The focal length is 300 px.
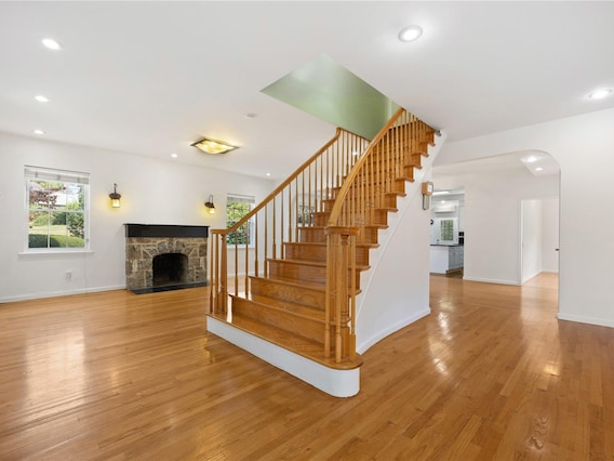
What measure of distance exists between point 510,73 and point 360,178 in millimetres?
1811

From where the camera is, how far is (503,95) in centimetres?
319

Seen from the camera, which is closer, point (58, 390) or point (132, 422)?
point (132, 422)

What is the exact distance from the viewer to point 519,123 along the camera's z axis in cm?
399

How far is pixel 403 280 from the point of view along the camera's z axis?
358cm

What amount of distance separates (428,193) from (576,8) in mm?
2237

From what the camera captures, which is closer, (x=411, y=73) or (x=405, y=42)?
(x=405, y=42)

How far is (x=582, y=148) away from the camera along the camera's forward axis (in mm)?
3781

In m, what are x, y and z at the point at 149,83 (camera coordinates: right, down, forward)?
(-1.58, -1.47, 3.03)

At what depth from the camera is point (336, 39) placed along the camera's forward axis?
228 cm

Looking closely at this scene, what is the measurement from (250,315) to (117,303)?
107 inches

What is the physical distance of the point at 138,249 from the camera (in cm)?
577

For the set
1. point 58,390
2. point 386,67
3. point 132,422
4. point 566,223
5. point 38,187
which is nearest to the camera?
point 132,422

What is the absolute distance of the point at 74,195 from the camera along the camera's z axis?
535 cm

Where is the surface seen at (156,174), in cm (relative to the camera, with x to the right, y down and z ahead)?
(-308, -114, 617)

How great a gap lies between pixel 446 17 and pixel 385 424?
8.65 feet

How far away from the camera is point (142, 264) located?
5.80 m

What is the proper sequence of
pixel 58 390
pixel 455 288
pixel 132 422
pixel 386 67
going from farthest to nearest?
pixel 455 288 > pixel 386 67 > pixel 58 390 > pixel 132 422

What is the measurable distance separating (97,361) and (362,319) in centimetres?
236

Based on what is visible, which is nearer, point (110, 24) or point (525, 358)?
point (110, 24)

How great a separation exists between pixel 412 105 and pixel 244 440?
351cm

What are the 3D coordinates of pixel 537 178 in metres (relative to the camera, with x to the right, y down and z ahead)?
(5.06, -1.15, 6.61)

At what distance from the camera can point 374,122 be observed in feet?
18.0
